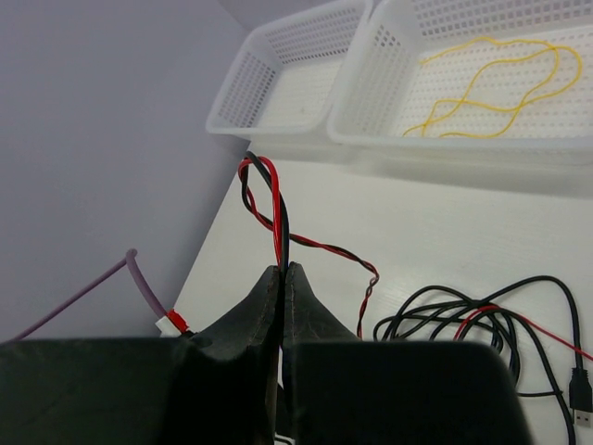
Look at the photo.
Work out whether point 187,293 or point 18,230 is the more distant one.
Answer: Point 187,293.
Which is farther away in this picture, point 152,57 or point 566,288?
Answer: Point 152,57.
From this vantage point, how far off is point 510,130, in centimeters?
Answer: 45.6 cm.
